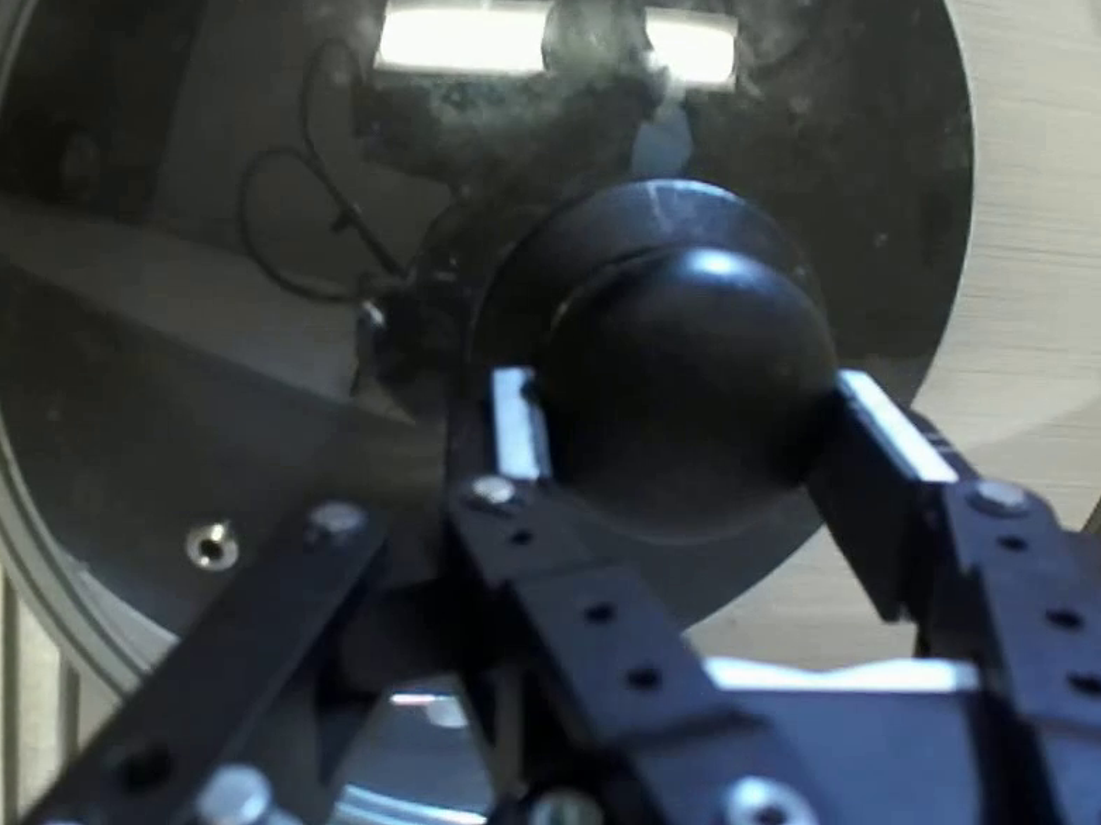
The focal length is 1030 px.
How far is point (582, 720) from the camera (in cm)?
8.5
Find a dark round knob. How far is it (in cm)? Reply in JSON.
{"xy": [686, 356], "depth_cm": 14.6}
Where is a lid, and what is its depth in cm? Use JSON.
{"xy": [354, 28], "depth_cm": 19.2}
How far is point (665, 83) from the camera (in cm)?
19.8
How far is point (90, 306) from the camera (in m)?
0.200
